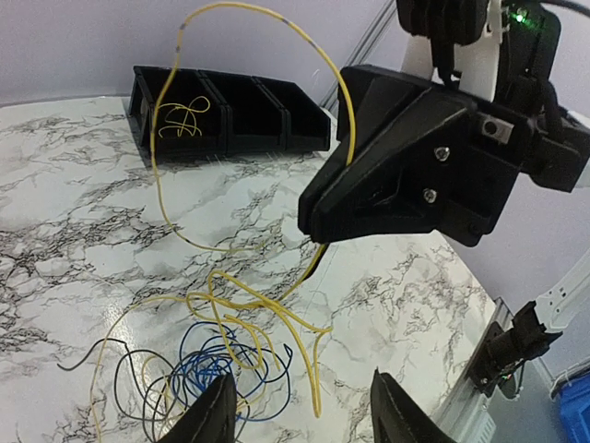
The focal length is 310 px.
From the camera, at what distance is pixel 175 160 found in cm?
43.4

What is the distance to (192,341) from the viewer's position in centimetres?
28.2

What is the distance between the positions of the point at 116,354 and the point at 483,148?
12.43 inches

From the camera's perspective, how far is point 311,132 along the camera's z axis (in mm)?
618

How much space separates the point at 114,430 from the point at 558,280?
831mm

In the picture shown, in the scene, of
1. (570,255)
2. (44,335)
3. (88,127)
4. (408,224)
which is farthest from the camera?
(570,255)

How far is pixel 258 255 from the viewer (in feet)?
1.299

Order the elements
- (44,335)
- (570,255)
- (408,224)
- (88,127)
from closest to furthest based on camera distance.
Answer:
(408,224), (44,335), (88,127), (570,255)

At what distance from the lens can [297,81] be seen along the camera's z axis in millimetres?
756

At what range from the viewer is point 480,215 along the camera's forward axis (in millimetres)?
130

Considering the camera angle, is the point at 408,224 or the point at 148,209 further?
the point at 148,209

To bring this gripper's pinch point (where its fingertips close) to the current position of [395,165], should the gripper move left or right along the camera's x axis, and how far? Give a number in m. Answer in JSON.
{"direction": "right", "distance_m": 0.032}

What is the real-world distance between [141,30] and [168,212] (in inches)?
13.63

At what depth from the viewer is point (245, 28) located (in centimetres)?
54.2

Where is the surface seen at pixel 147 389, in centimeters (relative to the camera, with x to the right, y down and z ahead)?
(-13.8, 14.4, 23.0)

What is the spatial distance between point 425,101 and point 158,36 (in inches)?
21.40

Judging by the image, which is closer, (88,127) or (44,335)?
(44,335)

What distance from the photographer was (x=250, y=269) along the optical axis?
1.228ft

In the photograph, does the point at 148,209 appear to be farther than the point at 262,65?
No

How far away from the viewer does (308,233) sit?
0.342ft

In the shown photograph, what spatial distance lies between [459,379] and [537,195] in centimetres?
43.7

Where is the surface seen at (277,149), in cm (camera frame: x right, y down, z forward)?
(-4.2, -13.6, 53.4)

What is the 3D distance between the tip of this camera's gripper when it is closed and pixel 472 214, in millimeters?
107

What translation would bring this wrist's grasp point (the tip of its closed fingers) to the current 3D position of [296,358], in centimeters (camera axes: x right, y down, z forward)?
(-0.6, 9.1, 23.1)

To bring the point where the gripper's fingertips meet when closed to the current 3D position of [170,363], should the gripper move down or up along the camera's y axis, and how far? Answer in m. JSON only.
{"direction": "down", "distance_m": 0.074}

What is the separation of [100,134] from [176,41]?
0.236 m

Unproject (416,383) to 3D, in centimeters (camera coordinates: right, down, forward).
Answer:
(15.8, 21.3, 37.1)
